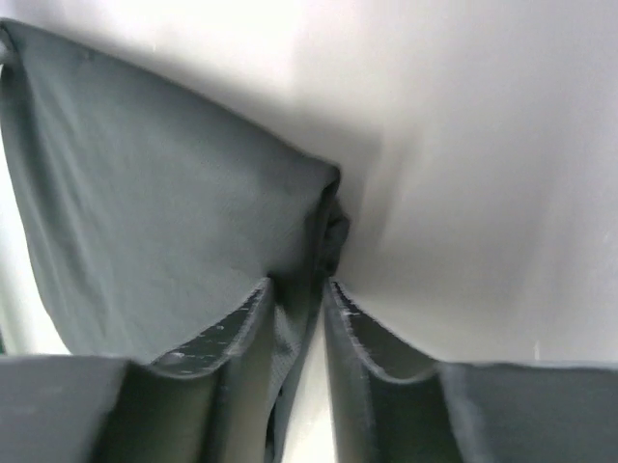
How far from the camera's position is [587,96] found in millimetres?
90

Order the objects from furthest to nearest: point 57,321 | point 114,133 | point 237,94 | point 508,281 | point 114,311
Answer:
point 57,321 > point 114,311 > point 114,133 > point 237,94 > point 508,281

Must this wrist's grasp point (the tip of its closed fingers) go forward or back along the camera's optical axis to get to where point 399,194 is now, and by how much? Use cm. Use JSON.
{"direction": "back", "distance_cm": 2.6}

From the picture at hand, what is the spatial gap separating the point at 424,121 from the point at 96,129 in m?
0.155

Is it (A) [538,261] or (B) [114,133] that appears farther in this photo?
(B) [114,133]

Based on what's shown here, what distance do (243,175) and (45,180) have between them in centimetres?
15.7

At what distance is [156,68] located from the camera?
17.2 cm

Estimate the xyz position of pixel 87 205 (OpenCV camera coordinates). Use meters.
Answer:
(-0.122, -0.016, 0.206)

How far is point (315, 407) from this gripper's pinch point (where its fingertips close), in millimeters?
64

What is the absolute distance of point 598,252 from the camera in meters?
0.097

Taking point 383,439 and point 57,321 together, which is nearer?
point 383,439

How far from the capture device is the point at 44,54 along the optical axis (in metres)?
0.191

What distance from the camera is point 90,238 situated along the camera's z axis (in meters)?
0.213

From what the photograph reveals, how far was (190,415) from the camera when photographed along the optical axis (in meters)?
0.048

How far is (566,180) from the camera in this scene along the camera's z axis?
9.7cm

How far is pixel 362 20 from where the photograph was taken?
0.115 meters

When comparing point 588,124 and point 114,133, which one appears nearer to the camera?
point 588,124

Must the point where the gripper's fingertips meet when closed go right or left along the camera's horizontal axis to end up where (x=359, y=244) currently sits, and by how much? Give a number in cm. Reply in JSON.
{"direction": "right", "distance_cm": 2.2}

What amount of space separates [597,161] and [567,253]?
0.025 metres

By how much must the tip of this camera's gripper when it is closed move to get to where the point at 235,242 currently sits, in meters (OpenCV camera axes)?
(-0.026, -0.017, 0.005)

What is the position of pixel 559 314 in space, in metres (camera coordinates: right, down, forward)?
(0.071, 0.023, 0.106)

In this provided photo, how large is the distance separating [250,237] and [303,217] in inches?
1.08

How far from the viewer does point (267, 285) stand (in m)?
0.131

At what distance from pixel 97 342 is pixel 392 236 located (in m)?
0.205

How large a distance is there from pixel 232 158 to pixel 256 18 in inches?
2.00

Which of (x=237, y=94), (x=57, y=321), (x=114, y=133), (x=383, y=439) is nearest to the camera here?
(x=383, y=439)

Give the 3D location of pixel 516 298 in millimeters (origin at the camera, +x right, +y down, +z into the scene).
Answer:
(62, 19, 112)
